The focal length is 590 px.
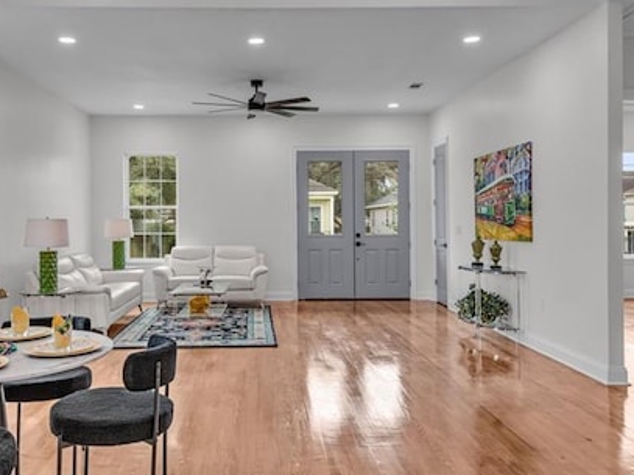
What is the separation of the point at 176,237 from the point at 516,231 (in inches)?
207

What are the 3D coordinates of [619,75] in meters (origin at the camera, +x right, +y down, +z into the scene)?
(2.30, -1.24, 4.71)

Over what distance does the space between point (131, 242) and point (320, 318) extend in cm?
350

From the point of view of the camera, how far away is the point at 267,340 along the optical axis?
6.29 metres

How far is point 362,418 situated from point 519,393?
134 cm

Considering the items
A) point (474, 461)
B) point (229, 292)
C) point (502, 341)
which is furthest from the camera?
point (229, 292)

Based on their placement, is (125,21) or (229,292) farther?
(229,292)

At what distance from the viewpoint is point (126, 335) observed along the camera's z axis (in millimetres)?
6439

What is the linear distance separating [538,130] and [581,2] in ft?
4.33

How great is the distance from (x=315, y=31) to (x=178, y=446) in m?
3.58

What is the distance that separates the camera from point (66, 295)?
6085 millimetres

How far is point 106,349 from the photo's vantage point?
248 centimetres

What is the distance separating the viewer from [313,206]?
31.0ft

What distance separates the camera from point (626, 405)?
14.0 feet

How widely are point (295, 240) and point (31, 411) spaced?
5.80 m

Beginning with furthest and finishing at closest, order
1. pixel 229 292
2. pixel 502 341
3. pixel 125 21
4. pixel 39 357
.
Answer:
pixel 229 292
pixel 502 341
pixel 125 21
pixel 39 357

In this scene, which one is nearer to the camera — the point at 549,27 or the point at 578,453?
the point at 578,453

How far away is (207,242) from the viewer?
9.29 m

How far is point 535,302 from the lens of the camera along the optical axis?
5.95 m

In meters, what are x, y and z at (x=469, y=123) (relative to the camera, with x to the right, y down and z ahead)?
(1.89, -1.43, 7.55)

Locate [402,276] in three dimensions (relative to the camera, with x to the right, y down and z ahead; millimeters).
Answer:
(1340, 611, 9574)

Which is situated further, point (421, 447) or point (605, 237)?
point (605, 237)

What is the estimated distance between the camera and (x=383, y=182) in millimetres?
9490
